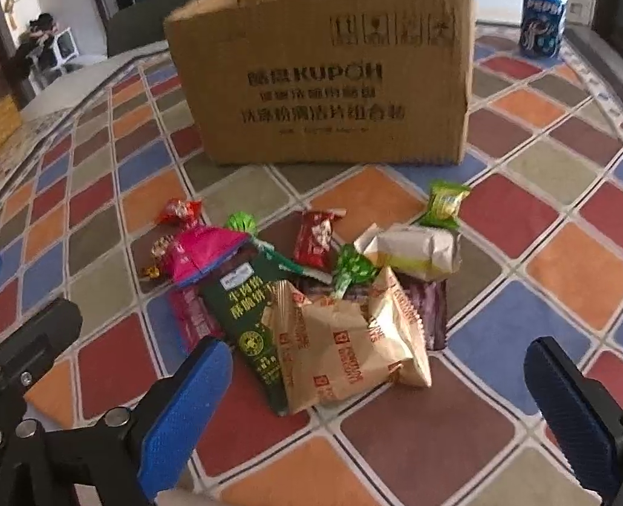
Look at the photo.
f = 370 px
Where in the image can you see the dark green packet?
(251,315)
What depth would a depth sensor at the camera report for the point at (343,190)?
The scene depth at the point at (343,190) is 29.4 cm.
Pepsi can visible?
yes
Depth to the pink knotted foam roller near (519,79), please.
I can't spot any pink knotted foam roller.
camera to the tan biscuit bag near (354,346) distance pls
The camera sees the tan biscuit bag near (354,346) at a depth of 16.5 cm.
I'm checking: the point at (200,305) further than 10 cm from the camera?
yes
